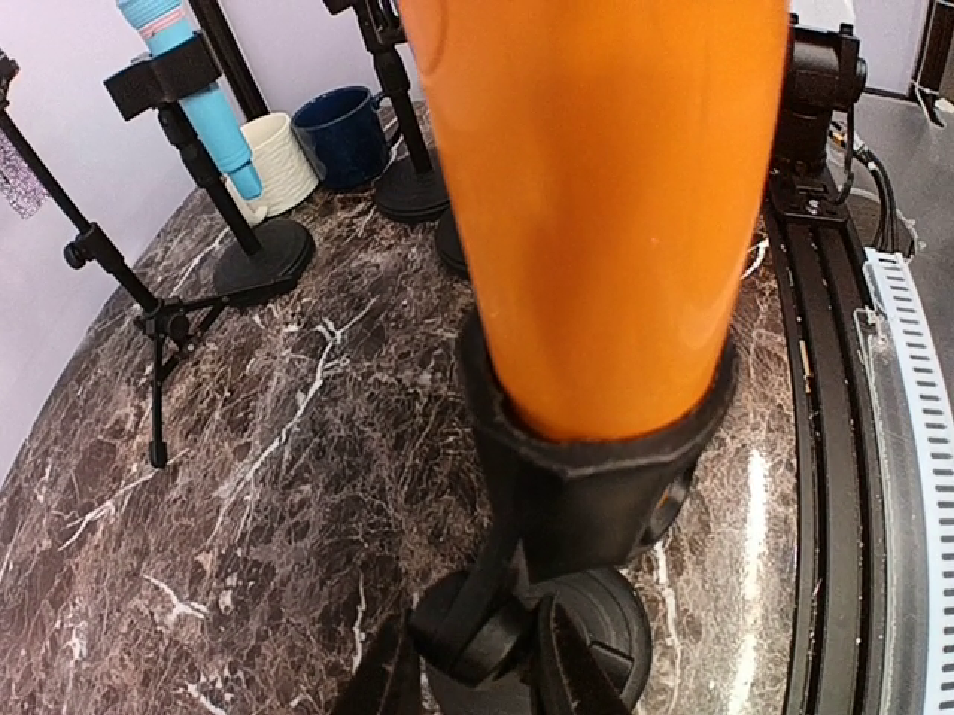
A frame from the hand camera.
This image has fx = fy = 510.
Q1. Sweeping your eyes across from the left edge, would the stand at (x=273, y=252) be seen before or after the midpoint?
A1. Before.

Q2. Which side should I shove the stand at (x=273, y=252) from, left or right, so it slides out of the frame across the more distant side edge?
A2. Left.

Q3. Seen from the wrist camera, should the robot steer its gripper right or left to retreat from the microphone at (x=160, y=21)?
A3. Right.

